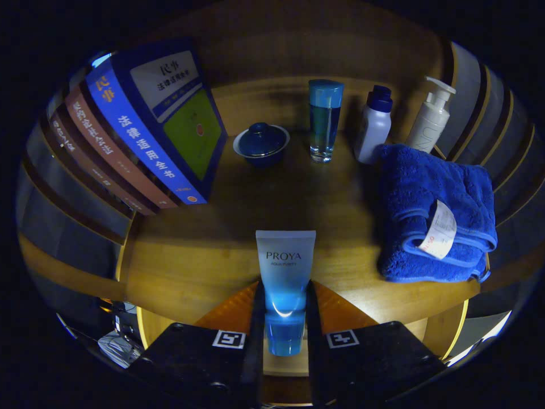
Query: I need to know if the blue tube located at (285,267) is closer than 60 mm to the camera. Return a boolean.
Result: False
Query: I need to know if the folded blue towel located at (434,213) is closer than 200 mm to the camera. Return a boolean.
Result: True
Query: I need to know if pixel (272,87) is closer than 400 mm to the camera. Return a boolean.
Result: True
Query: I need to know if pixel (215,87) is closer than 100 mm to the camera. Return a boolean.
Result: False
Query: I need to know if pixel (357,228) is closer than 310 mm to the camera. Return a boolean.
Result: True
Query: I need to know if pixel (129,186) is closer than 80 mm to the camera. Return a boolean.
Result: False
